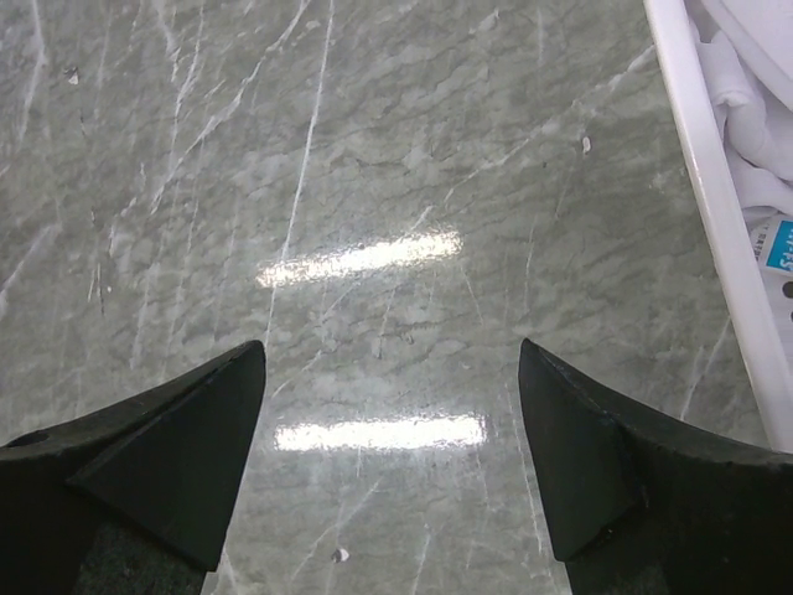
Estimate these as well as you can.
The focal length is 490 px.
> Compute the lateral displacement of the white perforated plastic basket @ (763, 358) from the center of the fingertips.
Close to 0.106 metres to the right.
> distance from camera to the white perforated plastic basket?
It's roughly 0.135 metres from the lens.
